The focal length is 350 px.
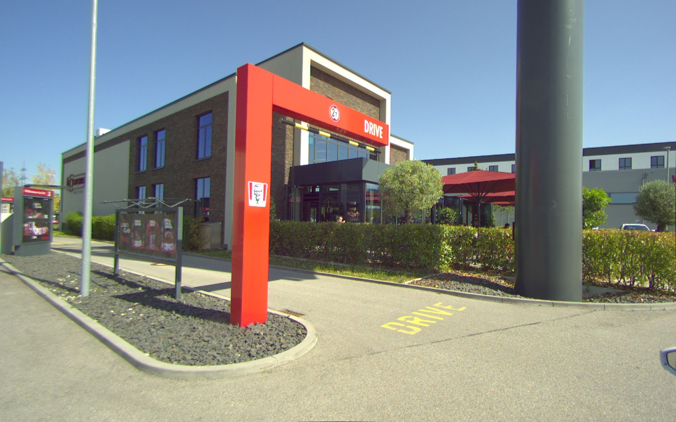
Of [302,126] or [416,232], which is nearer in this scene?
[302,126]

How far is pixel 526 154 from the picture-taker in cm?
705

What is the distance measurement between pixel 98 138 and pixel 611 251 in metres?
30.3

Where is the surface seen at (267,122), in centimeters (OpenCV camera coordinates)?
(-97, -117, 463)

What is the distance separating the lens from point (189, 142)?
645 inches

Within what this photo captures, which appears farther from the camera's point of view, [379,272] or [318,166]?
[318,166]

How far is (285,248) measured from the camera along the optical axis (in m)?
12.4

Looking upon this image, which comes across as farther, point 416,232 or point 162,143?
point 162,143

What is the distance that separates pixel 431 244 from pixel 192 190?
39.7 ft

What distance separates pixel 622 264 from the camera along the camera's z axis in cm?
741

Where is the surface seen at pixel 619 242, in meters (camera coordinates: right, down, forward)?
(5.96, 0.59, 7.41)

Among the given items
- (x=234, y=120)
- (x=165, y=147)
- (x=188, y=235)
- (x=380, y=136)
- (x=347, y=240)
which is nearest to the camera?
(x=234, y=120)

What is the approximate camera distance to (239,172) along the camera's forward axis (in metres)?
4.38

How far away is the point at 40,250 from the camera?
41.2 feet

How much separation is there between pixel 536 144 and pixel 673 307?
3.45 metres

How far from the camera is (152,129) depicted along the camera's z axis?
64.3 feet

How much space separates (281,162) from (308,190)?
15.5m

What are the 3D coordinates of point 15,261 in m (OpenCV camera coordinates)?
(-8.90, 1.27, 9.48)

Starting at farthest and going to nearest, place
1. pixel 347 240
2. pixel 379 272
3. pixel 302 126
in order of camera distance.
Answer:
pixel 347 240 > pixel 379 272 > pixel 302 126

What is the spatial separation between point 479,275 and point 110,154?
25.0 meters

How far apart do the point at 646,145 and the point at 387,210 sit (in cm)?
6870

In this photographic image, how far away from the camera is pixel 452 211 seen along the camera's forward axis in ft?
63.9

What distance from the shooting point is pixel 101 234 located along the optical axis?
2163 cm
